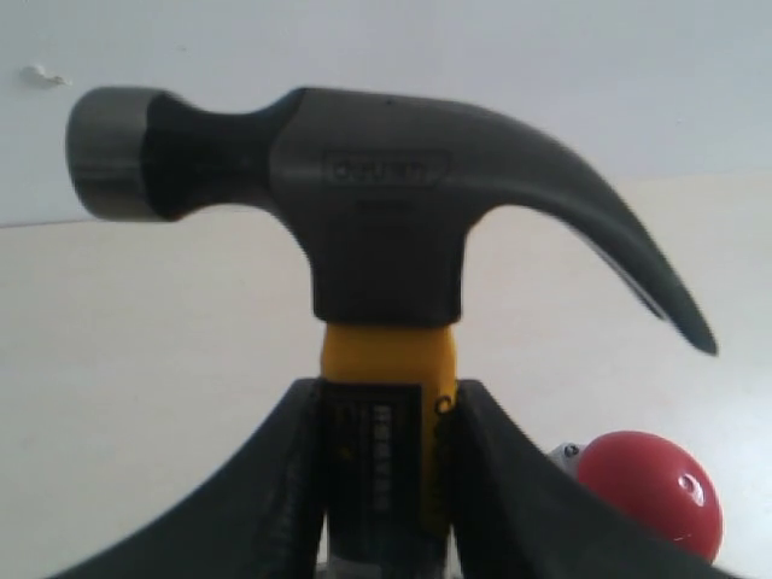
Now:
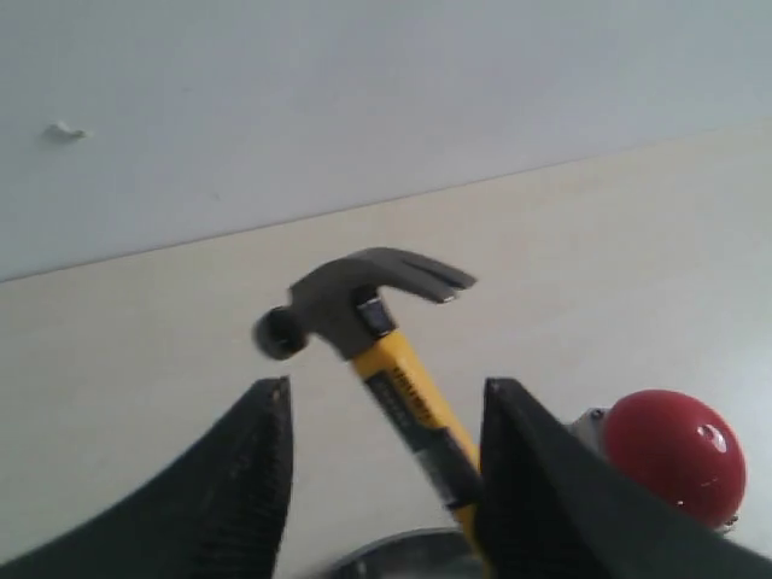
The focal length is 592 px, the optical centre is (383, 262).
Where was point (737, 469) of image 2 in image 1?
[714, 526]
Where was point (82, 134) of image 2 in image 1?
[61, 81]
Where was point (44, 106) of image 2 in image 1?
[23, 45]
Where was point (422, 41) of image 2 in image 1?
[438, 36]
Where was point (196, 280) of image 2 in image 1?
[167, 256]
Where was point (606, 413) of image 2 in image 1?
[581, 449]
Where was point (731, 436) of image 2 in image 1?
[711, 490]
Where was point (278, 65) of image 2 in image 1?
[282, 38]
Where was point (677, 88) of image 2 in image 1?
[687, 126]
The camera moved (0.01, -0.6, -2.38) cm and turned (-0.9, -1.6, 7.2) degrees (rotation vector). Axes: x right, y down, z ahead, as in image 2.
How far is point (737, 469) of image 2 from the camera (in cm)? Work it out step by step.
Same point in image 1: (714, 526)
Lens distortion: small
Without the rotation = (714, 526) rotated by (0.9, 1.6, -7.2) degrees = (764, 474)
Shift in x = 764 - 737 = 27 px
Pixels from centre = 764 - 383 = 381 px
Depth = (focal length * move right - pixels from centre * move ahead) / shift = (592 * 0.01 - 381 * (-2.38)) / 27 = (5.92 - (-906.78)) / 27 = 912.7 / 27 = 33.8 cm
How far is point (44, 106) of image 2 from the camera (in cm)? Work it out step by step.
Same point in image 1: (23, 45)
Lens distortion: small
Without the rotation = (23, 45) rotated by (0.9, 1.6, -7.2) degrees = (19, 84)
Shift in x = 19 - 44 = -25 px
Pixels from centre = 19 - 383 = -364 px
Depth = (focal length * move right - pixels from centre * move ahead) / shift = (592 * 0.01 - (-364) * (-2.38)) / (-25) = (5.92 - 866.32) / (-25) = -860.4 / (-25) = 34.4 cm
